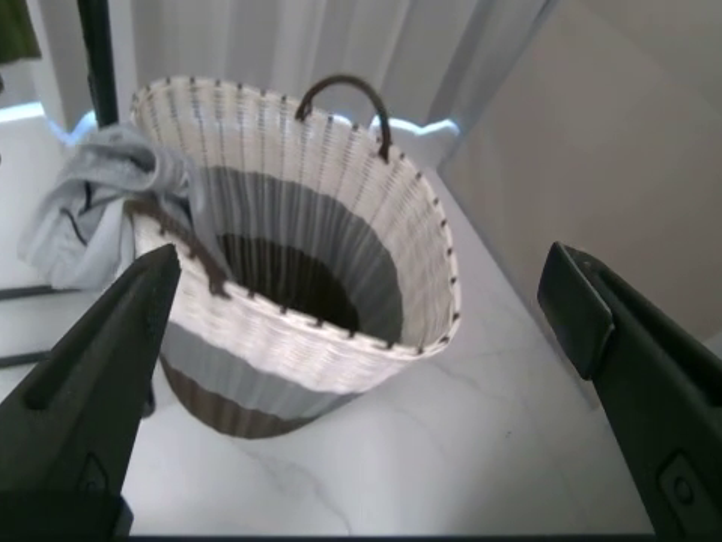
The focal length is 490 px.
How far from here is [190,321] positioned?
571mm

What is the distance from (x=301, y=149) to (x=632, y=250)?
28.27 inches

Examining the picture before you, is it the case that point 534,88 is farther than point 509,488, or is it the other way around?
point 534,88

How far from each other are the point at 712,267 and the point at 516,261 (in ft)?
1.457

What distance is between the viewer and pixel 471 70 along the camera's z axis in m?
1.454

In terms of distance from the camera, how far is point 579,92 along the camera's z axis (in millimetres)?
1112

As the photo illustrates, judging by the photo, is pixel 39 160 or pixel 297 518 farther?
pixel 39 160

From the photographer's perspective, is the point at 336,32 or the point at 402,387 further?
the point at 336,32

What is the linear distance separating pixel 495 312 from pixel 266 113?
2.500ft

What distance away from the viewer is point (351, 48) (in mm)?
1271

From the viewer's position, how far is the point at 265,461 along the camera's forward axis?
0.826 metres

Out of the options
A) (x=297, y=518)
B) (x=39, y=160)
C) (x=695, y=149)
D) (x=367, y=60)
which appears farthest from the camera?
(x=367, y=60)

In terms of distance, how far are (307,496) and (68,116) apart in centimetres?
103.7

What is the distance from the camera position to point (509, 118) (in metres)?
1.296

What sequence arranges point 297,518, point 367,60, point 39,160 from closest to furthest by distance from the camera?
1. point 297,518
2. point 39,160
3. point 367,60

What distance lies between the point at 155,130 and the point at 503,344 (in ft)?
2.852

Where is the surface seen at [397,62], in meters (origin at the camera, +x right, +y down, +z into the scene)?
(0.100, -0.580, 1.357)

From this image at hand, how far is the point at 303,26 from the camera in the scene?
1.188m

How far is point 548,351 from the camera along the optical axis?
117.9cm

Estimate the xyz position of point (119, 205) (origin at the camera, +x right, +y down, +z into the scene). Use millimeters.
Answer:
(-240, -65, 465)

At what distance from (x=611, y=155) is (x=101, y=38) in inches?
38.46

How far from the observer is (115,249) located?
1.626ft

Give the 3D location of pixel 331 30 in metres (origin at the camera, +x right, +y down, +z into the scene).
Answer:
(-0.075, -0.599, 1.203)
